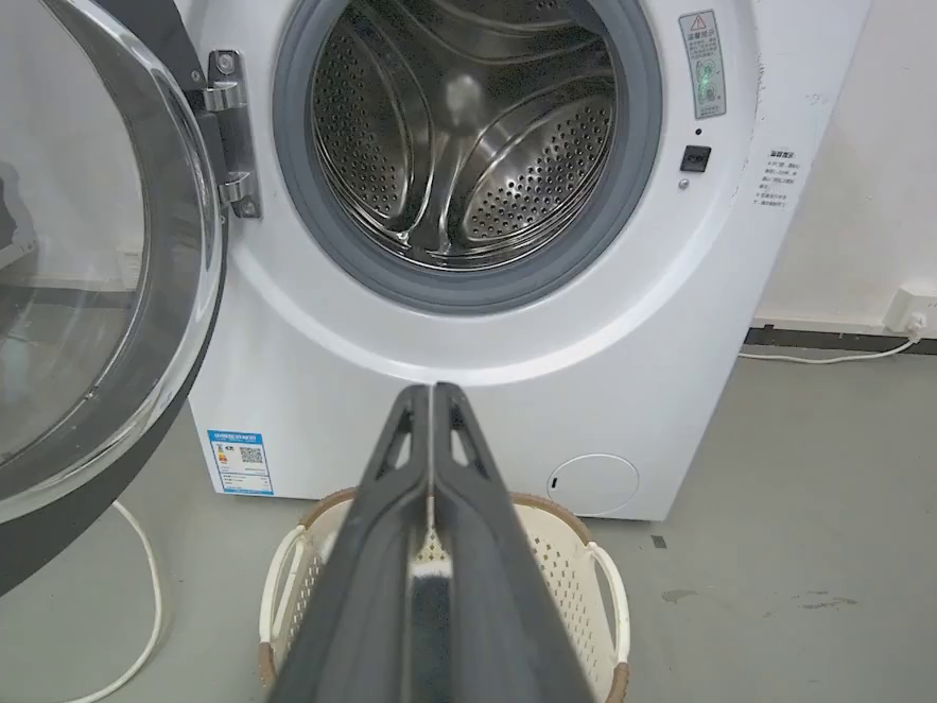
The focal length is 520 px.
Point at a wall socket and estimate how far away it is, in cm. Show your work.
Pixel: (918, 301)
Edge pixels: (904, 333), (929, 286)
Span in the image = √((929 − 904)² + (333 − 286)²) = 53 px
Actual span ≈ 10.5 cm
Depth = focal length × actual span ÷ span in the image = 520 × 10.5 ÷ 53 = 103.0 cm
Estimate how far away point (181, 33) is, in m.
0.367
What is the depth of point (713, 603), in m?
0.621
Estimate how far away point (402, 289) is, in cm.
53.9
